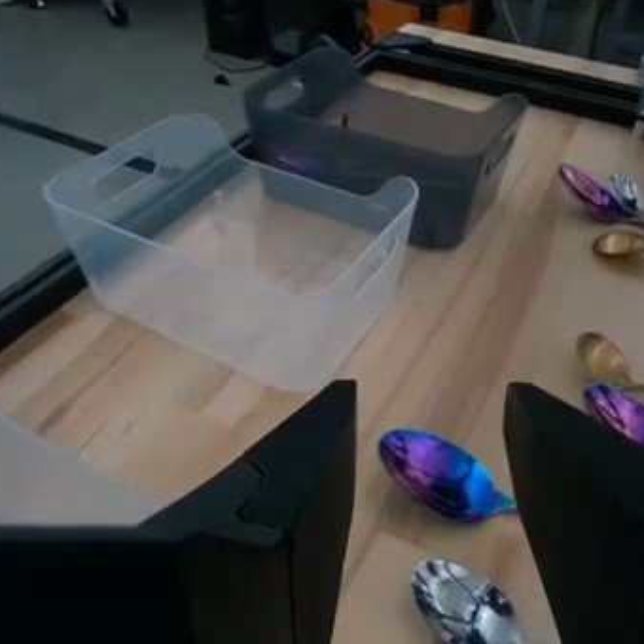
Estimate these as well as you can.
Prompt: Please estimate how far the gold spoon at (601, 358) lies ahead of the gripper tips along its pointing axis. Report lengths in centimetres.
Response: roughly 23.7 cm

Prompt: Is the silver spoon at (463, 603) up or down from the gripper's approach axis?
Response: down

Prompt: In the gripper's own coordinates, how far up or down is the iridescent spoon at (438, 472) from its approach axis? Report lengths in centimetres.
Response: 11.8 cm down

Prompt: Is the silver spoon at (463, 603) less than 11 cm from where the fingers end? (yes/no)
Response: no

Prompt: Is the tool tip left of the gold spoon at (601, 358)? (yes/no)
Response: yes

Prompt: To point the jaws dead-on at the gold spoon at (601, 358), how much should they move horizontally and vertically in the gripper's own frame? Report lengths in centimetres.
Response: 11.8 cm right / 9.7 cm down

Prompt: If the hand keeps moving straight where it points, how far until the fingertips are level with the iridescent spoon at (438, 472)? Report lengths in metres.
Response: roughly 0.152 m

